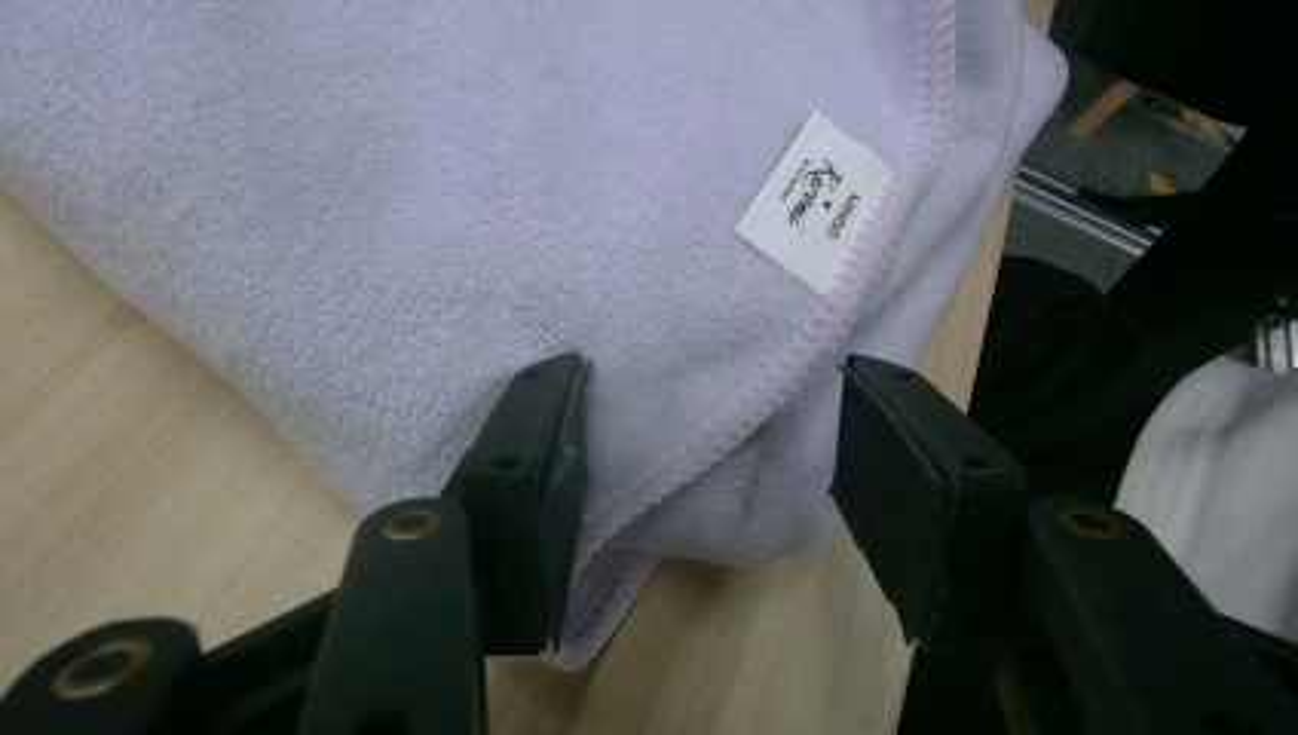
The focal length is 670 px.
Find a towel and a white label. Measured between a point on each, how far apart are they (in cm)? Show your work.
Towel: at (408, 194), depth ≈ 9.8 cm
White label: at (803, 218), depth ≈ 10.3 cm
Offset in the image plane ≈ 6.0 cm
Depth offset = 10.3 - 9.8 = 0.5 cm
Straight-line distance = sqrt(offset in the image plane^2 + depth offset^2) = sqrt(6.0^2 + 0.5^2) = 6.0 cm
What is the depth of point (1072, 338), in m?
0.236
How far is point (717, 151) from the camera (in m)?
0.109
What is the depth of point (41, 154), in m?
0.110
